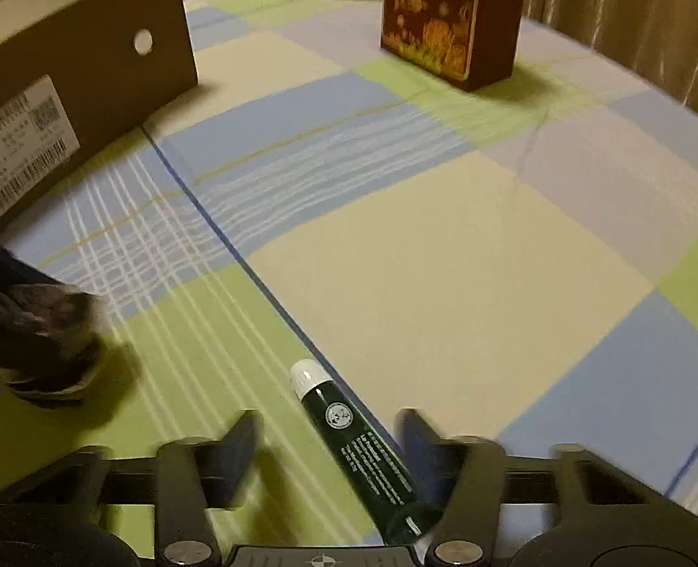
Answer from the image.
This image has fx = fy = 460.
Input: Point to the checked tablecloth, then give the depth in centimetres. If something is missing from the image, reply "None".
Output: <447, 251>, 24 centimetres
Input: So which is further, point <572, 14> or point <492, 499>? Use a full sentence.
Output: In terms of distance to the camera, between point <572, 14> and point <492, 499> the larger belongs to point <572, 14>.
